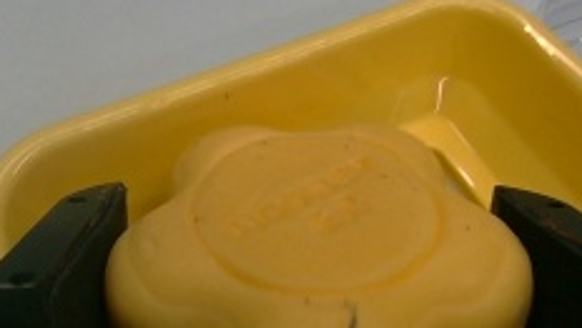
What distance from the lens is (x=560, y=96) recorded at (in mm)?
125

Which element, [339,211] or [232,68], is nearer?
[339,211]

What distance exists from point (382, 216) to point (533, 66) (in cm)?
7.5

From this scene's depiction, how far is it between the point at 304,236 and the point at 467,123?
85 mm

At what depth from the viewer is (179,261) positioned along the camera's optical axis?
0.071 metres

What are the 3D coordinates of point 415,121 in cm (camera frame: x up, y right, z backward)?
(1.1, 3.2, -14.5)

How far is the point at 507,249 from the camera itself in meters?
0.076

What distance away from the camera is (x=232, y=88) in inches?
4.55

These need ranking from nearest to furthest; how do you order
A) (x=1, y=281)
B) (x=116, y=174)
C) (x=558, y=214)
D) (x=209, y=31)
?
(x=1, y=281) → (x=558, y=214) → (x=116, y=174) → (x=209, y=31)

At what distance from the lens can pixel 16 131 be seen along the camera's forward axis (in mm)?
148

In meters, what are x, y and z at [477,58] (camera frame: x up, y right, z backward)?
(0.026, 0.045, -0.138)

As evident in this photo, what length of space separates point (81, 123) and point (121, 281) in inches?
1.78

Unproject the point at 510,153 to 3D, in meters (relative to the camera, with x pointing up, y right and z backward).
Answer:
(0.002, 0.053, -0.137)

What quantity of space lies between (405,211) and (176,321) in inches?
1.33

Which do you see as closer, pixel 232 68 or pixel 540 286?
pixel 540 286

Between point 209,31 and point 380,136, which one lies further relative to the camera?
point 209,31

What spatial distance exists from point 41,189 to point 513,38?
0.109 meters

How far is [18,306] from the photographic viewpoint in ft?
0.201

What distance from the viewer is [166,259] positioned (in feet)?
0.235

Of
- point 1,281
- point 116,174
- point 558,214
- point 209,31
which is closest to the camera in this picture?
point 1,281

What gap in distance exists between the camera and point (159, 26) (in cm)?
17.3

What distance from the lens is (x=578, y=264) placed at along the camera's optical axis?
0.243 feet
